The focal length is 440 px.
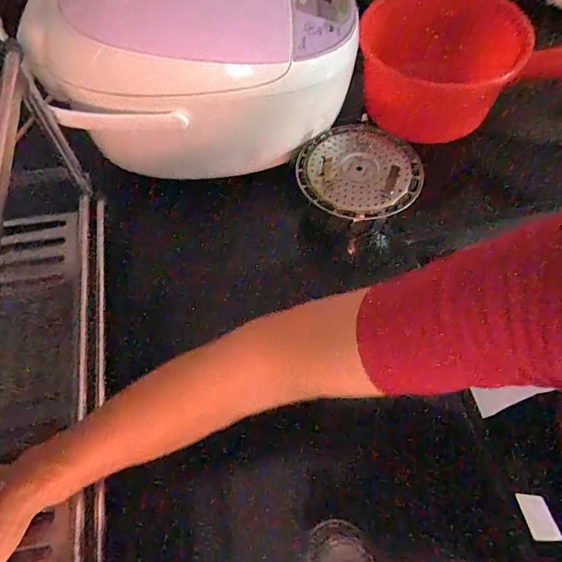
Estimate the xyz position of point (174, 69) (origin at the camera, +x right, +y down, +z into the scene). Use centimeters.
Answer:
(-9.8, -19.5, 40.3)

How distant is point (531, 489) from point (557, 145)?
0.369 m

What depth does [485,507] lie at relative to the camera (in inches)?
17.53

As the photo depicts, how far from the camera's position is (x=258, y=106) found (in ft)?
1.479

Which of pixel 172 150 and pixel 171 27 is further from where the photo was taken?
pixel 171 27

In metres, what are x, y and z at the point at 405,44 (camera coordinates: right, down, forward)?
(0.146, -0.280, 0.518)

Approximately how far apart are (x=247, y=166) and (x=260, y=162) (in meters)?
0.017

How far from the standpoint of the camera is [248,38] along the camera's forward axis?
0.722 m

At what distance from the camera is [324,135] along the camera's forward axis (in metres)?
0.523

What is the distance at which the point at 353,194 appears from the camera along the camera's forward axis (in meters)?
0.479

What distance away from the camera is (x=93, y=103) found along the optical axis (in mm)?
448

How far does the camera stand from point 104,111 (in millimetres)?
451

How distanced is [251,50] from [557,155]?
51.6 cm

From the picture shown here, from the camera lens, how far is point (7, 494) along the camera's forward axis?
0.302 meters

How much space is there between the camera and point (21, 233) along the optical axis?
492 mm

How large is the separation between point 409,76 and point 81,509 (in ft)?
1.908

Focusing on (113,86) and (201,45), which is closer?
(113,86)

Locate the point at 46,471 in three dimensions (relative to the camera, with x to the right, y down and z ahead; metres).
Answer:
(-0.164, 0.134, 0.308)

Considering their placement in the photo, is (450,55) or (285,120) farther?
(450,55)

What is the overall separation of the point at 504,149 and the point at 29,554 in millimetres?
601

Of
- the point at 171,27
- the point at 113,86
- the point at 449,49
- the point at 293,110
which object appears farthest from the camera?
the point at 171,27

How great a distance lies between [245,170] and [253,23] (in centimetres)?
29.6

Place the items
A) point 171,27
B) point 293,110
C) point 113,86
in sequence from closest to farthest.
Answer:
point 113,86 → point 293,110 → point 171,27
